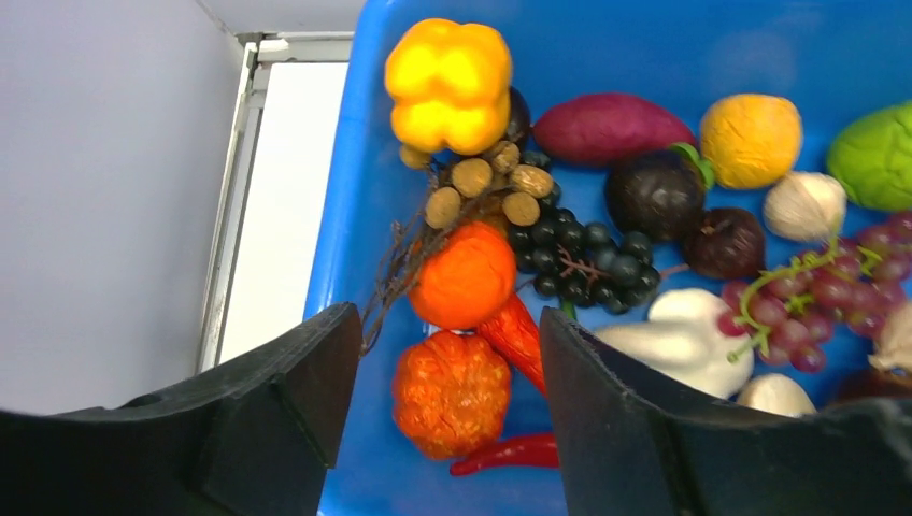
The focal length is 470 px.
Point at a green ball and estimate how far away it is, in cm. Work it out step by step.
Pixel: (874, 158)
Endpoints: (868, 114), (868, 208)
Span in the image = 208 - 114 = 94 px
True span ~ 5.8 cm
Depth = focal length * true span / span in the image = 470 * 5.8 / 94 = 29.0 cm
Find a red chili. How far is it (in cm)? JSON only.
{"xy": [507, 453], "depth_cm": 28.0}
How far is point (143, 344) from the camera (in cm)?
36.0
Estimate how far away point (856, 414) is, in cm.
3.3
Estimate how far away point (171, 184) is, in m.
0.381
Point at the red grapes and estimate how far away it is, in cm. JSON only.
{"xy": [823, 302], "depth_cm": 27.6}
